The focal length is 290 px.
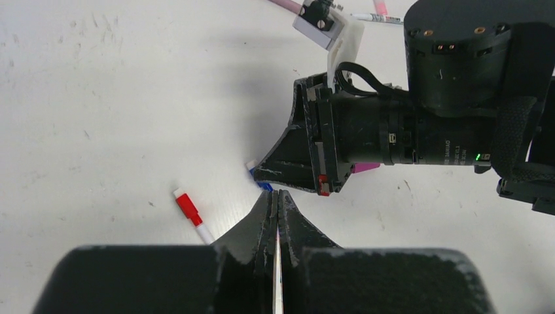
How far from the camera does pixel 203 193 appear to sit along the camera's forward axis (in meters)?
0.294

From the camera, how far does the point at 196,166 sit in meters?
0.299

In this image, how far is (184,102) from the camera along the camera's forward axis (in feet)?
1.023

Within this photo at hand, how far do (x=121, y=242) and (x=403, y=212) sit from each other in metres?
0.329

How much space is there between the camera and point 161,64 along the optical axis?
313mm

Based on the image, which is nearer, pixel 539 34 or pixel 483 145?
pixel 539 34

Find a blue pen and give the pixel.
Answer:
(264,186)

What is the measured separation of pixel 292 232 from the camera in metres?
0.089

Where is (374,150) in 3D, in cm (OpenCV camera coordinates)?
(7.1, -0.6, 21.6)

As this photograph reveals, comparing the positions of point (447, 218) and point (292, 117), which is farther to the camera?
point (447, 218)

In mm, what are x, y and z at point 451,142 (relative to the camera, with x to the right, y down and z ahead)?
(113, -11, 188)

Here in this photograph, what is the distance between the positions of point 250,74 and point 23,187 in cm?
24.9

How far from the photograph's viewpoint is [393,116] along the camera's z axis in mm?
204

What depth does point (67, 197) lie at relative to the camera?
0.254 metres

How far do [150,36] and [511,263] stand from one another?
580 mm

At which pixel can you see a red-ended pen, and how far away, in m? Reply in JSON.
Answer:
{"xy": [190, 211], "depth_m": 0.274}

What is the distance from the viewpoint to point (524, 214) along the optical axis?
0.453 m

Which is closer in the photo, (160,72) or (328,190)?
(328,190)

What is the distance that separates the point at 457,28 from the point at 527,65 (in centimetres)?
4.0
